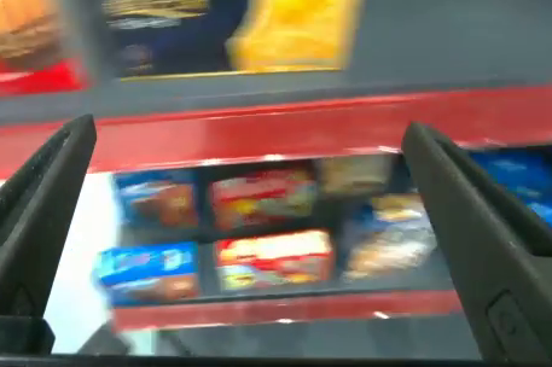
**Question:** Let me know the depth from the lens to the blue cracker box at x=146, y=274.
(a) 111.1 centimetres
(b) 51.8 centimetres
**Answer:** b

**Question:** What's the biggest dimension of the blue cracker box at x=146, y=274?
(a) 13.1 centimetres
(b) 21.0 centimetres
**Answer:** a

